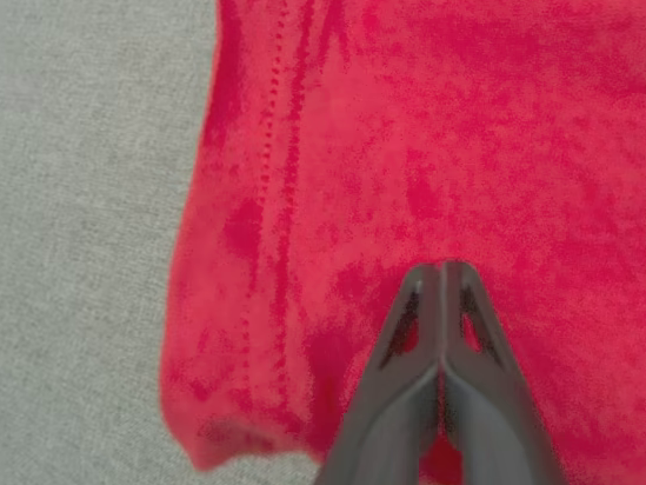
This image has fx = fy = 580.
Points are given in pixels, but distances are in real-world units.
Q1. Find the distance between point (x=74, y=78) and point (x=12, y=324).
A1. 0.104 m

Q2. Find the distance between point (x=298, y=58) and point (x=487, y=78).
A2. 0.054 m

Q3. Find the distance between point (x=194, y=100) and point (x=51, y=61).
A3. 0.093 m

Q4. Which is nearest the camera out of point (x=313, y=237) and point (x=194, y=100)?
A4. point (x=313, y=237)

Q5. So how far away from us is point (x=12, y=324) in this picture?
A5. 0.241 m

Q6. Which is at a greater distance from the camera, point (x=298, y=58) or point (x=74, y=78)?
A6. point (x=74, y=78)

Q7. How far away does point (x=487, y=78) sit from the point where this was shot?
A7. 0.122 m

Q8. How far does the camera sit from point (x=51, y=61)?
A8. 0.273 m

